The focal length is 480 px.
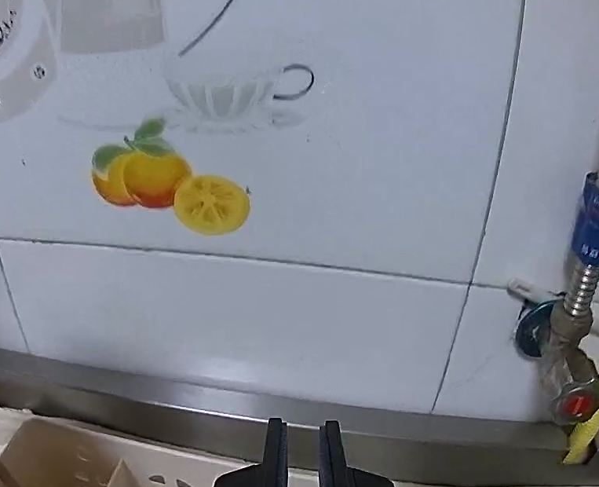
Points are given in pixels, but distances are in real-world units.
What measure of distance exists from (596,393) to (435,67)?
0.185m

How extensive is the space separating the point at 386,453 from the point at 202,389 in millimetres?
142

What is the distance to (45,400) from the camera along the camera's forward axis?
338 millimetres

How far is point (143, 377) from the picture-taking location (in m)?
0.346

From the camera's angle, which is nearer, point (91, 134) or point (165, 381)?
point (91, 134)

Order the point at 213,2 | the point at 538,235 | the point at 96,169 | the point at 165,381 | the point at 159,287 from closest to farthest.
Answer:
the point at 213,2 < the point at 538,235 < the point at 96,169 < the point at 159,287 < the point at 165,381

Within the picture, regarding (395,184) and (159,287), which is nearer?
(395,184)

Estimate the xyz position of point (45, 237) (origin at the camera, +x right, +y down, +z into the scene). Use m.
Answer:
(-0.175, -0.009, 0.303)

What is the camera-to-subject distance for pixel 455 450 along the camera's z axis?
1.007 ft

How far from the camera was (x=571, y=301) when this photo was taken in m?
0.234

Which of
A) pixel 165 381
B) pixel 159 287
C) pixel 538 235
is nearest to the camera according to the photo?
pixel 538 235

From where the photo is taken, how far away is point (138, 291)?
312 millimetres

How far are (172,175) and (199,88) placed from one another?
54mm

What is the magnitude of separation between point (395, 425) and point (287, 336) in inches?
3.95

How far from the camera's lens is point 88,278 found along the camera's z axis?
0.314m

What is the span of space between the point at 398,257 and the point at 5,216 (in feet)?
0.878

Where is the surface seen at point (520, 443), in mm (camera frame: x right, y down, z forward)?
(161, 139, 301)

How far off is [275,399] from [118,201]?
0.176 meters

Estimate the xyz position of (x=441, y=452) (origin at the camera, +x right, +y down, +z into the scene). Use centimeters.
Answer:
(10.2, 14.5, 31.0)

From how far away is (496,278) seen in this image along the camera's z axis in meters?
0.270

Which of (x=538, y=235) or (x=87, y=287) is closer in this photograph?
(x=538, y=235)

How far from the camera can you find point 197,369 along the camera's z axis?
337 millimetres

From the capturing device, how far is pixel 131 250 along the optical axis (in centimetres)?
29.9
